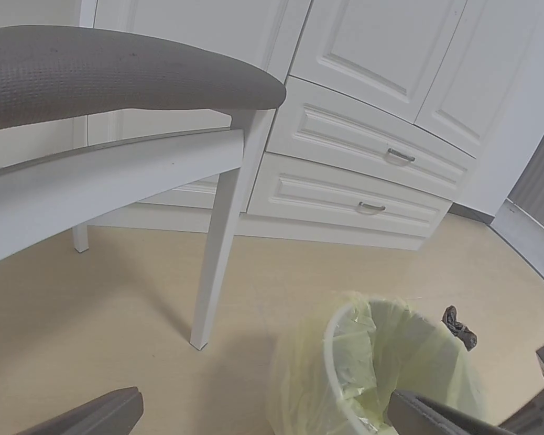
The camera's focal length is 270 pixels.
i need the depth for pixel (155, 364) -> I'd say 39.1 cm.
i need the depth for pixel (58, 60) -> I'd say 7.8 cm.
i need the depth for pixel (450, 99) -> I'd say 71.0 cm.
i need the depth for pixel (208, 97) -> I'd say 15.6 cm.
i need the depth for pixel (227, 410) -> I'd say 36.1 cm.
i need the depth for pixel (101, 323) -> I'd say 42.0 cm.
